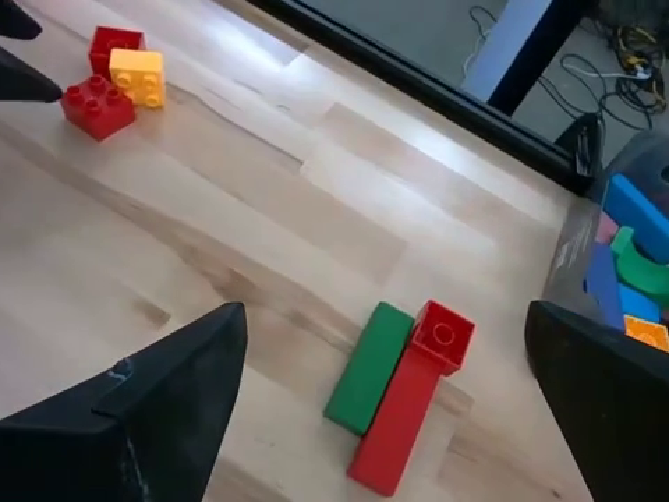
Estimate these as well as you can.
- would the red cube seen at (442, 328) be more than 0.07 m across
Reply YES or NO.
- NO.
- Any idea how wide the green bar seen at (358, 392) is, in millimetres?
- Roughly 24 mm.
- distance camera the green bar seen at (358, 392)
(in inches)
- Roughly 9.7 in.
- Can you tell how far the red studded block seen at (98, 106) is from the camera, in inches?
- Roughly 11.4 in.
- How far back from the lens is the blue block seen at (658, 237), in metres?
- Roughly 0.332 m.
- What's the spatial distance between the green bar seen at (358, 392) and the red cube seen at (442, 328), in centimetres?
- Roughly 6.4 cm.
